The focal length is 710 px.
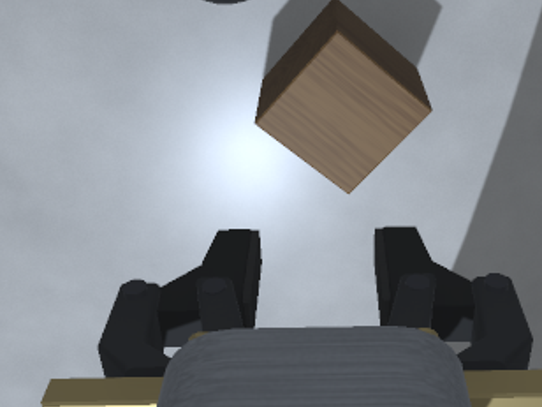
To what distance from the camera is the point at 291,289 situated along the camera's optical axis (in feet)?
1.06

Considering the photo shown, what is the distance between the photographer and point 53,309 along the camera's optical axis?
13.22 inches

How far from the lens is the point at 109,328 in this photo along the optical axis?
13.1cm

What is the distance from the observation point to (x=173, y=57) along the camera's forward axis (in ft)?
0.89

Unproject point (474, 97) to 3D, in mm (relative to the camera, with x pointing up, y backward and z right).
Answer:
(41, -271, 80)

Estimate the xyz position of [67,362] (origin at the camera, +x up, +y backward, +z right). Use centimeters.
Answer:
(-7.6, -35.2, -9.7)

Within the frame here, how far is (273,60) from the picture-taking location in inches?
10.56

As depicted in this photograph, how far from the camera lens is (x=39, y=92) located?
0.921ft

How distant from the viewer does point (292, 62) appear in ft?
0.80

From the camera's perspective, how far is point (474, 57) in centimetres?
26.3
